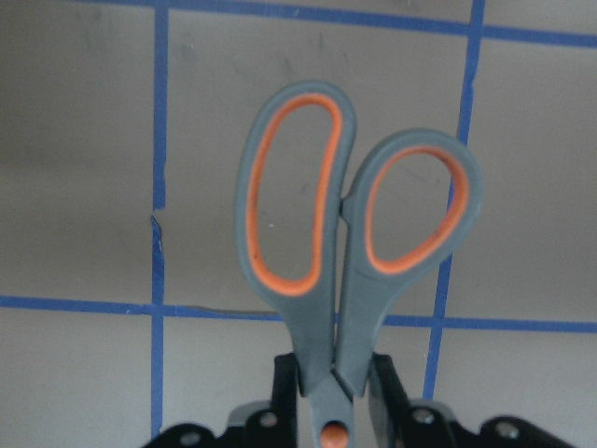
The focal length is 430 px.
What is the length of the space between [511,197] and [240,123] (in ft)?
0.764

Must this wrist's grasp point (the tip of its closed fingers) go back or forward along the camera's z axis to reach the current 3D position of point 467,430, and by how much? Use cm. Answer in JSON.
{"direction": "back", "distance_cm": 4.7}

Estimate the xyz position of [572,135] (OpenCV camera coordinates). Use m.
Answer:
(0.225, -0.073, 0.357)

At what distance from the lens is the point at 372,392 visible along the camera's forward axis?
0.149 m

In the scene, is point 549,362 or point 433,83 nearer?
point 433,83

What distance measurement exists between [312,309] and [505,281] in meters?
0.293

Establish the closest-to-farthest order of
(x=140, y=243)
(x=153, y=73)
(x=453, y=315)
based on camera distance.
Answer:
(x=153, y=73) → (x=140, y=243) → (x=453, y=315)

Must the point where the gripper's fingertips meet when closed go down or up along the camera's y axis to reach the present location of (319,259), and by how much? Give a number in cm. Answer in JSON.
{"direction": "up", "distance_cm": 4.6}

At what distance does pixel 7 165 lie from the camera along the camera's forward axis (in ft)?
1.114

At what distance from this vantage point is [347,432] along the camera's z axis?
0.493 ft

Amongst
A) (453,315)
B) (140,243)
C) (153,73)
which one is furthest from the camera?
(453,315)

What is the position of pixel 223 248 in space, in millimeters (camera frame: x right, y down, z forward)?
(-64, 20, 360)

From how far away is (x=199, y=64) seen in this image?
13.12 inches

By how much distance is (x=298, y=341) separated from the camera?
0.144 m

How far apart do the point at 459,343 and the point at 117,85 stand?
0.357 metres

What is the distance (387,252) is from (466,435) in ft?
0.852

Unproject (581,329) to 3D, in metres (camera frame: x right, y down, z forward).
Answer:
(0.253, 0.094, 0.389)

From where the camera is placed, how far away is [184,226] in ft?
1.165

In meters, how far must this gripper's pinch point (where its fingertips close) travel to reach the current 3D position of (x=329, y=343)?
0.023

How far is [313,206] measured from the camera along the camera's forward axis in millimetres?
354

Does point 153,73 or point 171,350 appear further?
point 171,350

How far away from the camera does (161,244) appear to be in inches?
14.03

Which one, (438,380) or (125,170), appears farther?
(438,380)

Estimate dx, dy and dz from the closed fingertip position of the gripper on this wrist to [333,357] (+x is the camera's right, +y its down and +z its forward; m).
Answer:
(0.000, -0.012, -0.012)

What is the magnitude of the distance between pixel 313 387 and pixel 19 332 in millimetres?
326

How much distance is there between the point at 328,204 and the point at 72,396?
35.3cm

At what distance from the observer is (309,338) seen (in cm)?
14.4
